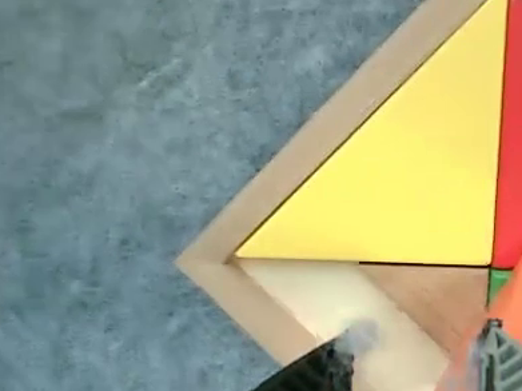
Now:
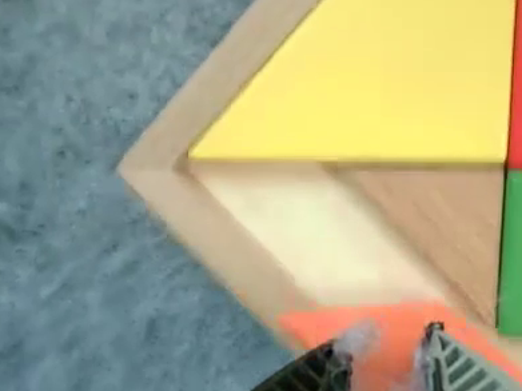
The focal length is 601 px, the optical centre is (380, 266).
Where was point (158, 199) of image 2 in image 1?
[209, 282]
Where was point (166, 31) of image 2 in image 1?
[213, 148]
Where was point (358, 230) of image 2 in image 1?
[370, 305]
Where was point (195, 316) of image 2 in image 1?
[237, 368]
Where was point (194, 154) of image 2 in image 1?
[238, 247]
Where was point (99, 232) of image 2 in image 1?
[158, 303]
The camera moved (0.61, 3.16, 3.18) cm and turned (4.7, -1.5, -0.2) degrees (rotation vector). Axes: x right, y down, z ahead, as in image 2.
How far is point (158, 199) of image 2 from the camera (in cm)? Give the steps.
In image 1: (209, 282)
Lens distortion: small
With the camera's turn undone = (209, 282) rotated by (-4.7, 1.5, 0.2) degrees = (225, 331)
Shift in y = 331 - 199 = 132 px
Pixels from centre = 331 - 266 = 65 px
Depth = (focal length * move down - pixels from centre * move ahead) / shift = (601 * 3.16 - 65 * 3.18) / 132 = (1899.16 - 206.7) / 132 = 1692.46 / 132 = 12.8 cm
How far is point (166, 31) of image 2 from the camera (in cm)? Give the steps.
In image 1: (213, 148)
Lens distortion: small
With the camera's turn undone = (213, 148) rotated by (-4.7, 1.5, 0.2) degrees = (232, 199)
Shift in y = 199 - 31 = 168 px
Pixels from centre = 199 - 266 = -67 px
Depth = (focal length * move down - pixels from centre * move ahead) / shift = (601 * 3.16 - (-67) * 3.18) / 168 = (1899.16 - (-213.06)) / 168 = 2112.22 / 168 = 12.6 cm
